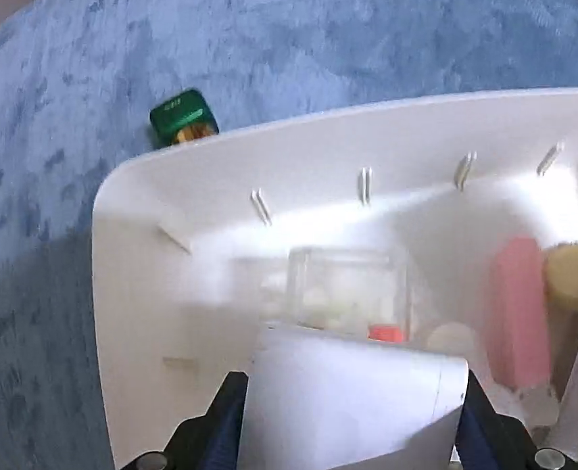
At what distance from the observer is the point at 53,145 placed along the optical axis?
305 millimetres

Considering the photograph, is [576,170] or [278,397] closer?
[278,397]

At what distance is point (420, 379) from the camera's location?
9.4cm

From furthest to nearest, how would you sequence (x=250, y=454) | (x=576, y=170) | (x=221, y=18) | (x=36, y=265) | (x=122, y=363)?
1. (x=221, y=18)
2. (x=36, y=265)
3. (x=576, y=170)
4. (x=122, y=363)
5. (x=250, y=454)

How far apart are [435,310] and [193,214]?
144 millimetres

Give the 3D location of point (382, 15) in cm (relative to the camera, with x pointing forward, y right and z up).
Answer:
(29.8, 6.9, 17.9)

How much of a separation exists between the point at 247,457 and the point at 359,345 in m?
0.041

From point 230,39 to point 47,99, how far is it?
0.180 meters

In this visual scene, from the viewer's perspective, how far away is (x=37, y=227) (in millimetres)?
281

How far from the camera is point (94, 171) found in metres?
0.287

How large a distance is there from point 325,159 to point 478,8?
9.03 inches

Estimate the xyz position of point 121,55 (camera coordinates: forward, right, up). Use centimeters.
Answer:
(32.7, -15.3, 16.0)

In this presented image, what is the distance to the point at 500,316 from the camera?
0.210 meters

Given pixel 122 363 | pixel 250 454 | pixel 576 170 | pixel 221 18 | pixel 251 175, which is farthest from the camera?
pixel 221 18

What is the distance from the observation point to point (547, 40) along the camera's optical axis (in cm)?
27.1

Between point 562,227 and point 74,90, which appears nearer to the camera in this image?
point 562,227

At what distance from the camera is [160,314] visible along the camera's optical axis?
0.210 m

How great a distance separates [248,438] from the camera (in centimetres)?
9.6

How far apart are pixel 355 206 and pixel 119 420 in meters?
0.171

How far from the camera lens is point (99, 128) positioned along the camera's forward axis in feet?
0.987

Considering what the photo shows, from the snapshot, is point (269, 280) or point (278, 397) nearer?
point (278, 397)

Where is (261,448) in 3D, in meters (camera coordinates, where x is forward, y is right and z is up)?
(0.095, -0.008, -0.053)

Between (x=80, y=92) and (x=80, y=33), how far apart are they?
0.309 feet
